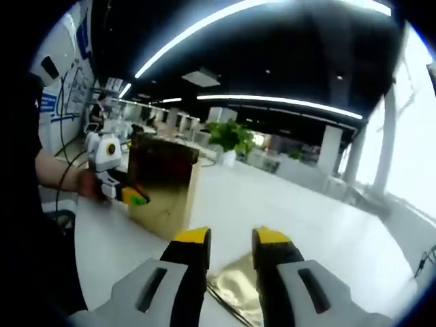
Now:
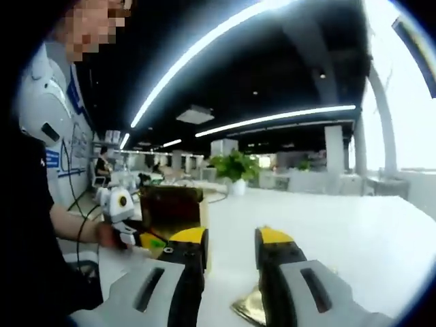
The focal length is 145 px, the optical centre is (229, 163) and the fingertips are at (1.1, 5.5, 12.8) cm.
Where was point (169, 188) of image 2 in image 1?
[163, 143]
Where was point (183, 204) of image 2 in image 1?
[175, 163]
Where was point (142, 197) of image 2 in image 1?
[133, 148]
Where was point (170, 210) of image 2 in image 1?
[160, 167]
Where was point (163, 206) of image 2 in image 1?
[152, 161]
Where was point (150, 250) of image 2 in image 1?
[130, 206]
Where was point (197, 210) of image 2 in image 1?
[189, 171]
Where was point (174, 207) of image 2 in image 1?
[164, 164]
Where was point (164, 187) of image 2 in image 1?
[159, 141]
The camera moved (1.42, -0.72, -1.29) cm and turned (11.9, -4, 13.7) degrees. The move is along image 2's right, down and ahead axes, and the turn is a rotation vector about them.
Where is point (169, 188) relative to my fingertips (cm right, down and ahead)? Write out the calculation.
Same point in image 1: (163, 143)
Lens distortion: small
Without the rotation = (163, 143) rotated by (-11.9, 4, -13.7) degrees = (175, 188)
Parallax in x = 175 - 169 = 6 px, too small to triangulate
Estimated depth ~ 21.4 cm
Right of the camera ~ -9.6 cm
Down from the camera ~ 4.0 cm
Offset = (right, down, depth) - fingertips = (-9.6, 4.0, 21.4) - (1.1, 5.5, 12.8) = (-10.7, -1.5, 8.6) cm
Would the fingertips close on that exact spot? no
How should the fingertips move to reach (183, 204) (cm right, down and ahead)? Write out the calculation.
Same point in image 1: (175, 163)
Lens distortion: small
Without the rotation = (175, 163) rotated by (-11.9, 4, -13.7) degrees = (190, 205)
Parallax in x = 190 - 183 = 7 px, too small to triangulate
Estimated depth ~ 20.6 cm
Right of the camera ~ -6.9 cm
Down from the camera ~ 6.2 cm
Offset = (right, down, depth) - fingertips = (-6.9, 6.2, 20.6) - (1.1, 5.5, 12.8) = (-8.0, 0.7, 7.8) cm
Would the fingertips close on that exact spot? no
